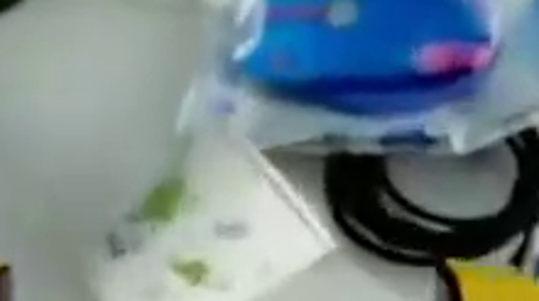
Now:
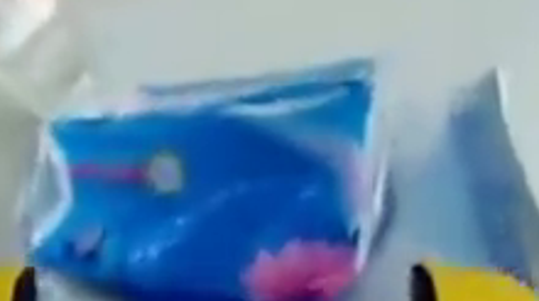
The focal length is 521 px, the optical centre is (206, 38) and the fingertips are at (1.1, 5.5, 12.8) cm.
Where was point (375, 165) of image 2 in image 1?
[495, 2]
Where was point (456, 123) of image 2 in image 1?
out of view
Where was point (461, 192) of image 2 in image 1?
out of view
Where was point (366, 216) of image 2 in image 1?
[493, 31]
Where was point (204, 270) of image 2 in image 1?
[383, 57]
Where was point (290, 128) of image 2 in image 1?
out of view
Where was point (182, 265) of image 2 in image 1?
[364, 57]
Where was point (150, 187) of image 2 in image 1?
[330, 20]
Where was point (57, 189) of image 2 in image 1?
[252, 25]
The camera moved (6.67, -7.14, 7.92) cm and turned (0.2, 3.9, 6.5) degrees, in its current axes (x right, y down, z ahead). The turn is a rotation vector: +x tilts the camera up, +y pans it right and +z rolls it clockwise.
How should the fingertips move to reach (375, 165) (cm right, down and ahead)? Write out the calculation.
Match in image 1: (495, 2)
Lens distortion: too large to triangulate
Depth by eye ≈ 14.5 cm
Right of the camera ≈ 5.0 cm
Down from the camera ≈ 3.8 cm
From the fingertips = (right, down, depth) − fingertips = (5.0, 3.8, 14.5) − (1.1, 5.5, 12.8) = (3.9, -1.7, 1.7) cm
Is that point where the fingertips would close? no
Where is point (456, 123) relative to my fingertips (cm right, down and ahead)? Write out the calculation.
Match in image 1: out of view, so can't triangulate
Depth by eye ≈ 17.2 cm
Right of the camera ≈ 9.1 cm
Down from the camera ≈ 3.1 cm
From the fingertips = (right, down, depth) − fingertips = (9.1, 3.1, 17.2) − (1.1, 5.5, 12.8) = (8.0, -2.4, 4.4) cm
Is that point where the fingertips would close? no
